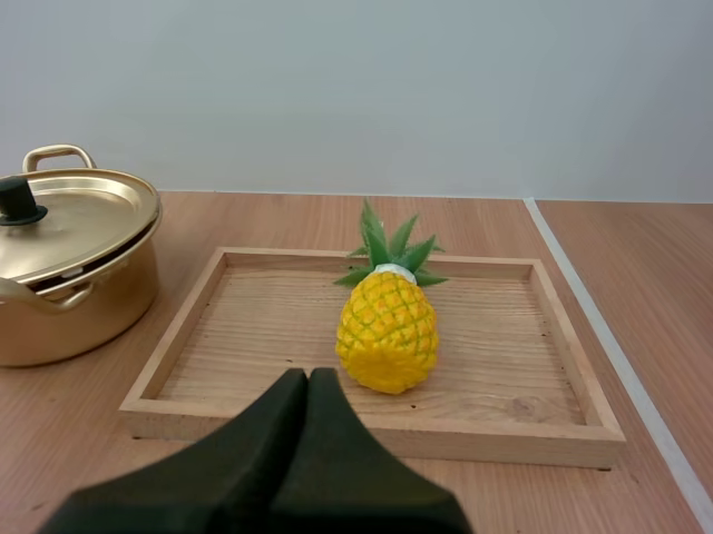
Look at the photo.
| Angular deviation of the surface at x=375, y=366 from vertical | 5 degrees |
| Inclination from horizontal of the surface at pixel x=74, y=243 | 7 degrees |
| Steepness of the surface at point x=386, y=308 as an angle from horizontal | 9 degrees |
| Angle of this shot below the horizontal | 36 degrees |
